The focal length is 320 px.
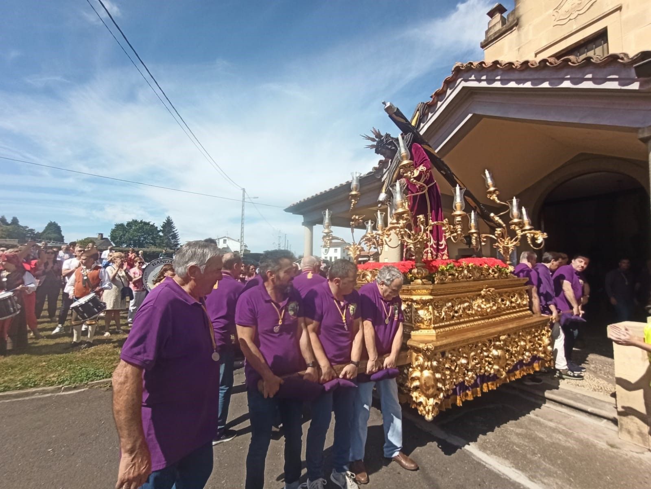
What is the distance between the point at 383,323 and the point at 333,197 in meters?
7.74

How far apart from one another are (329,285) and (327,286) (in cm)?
2

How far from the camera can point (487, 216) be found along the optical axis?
4969mm

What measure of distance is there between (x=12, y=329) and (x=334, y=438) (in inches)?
283

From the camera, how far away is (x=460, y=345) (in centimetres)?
316

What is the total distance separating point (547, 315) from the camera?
180 inches

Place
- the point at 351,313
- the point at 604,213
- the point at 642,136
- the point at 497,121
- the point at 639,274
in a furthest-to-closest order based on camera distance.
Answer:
the point at 604,213
the point at 639,274
the point at 497,121
the point at 642,136
the point at 351,313

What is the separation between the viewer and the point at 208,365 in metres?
1.80

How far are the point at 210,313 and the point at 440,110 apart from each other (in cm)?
535

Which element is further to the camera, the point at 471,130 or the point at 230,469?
the point at 471,130

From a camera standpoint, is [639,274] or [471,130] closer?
[471,130]

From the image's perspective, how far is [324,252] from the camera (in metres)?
5.12

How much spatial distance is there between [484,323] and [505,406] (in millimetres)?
1310

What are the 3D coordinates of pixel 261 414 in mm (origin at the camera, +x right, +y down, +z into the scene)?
(-470, 1242, 2318)

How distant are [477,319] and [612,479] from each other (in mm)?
1621

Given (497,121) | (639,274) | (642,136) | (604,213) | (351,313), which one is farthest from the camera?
(604,213)

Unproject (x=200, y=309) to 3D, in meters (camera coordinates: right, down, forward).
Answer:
(-0.73, 0.38, 1.83)

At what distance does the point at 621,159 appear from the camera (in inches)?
231

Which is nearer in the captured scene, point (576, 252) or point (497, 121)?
point (497, 121)

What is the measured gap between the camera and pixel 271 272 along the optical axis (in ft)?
8.02

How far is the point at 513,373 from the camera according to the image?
377 cm

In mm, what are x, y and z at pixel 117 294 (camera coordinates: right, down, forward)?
(-4872, 1167, 7402)

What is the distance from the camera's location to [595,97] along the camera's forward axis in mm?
3996
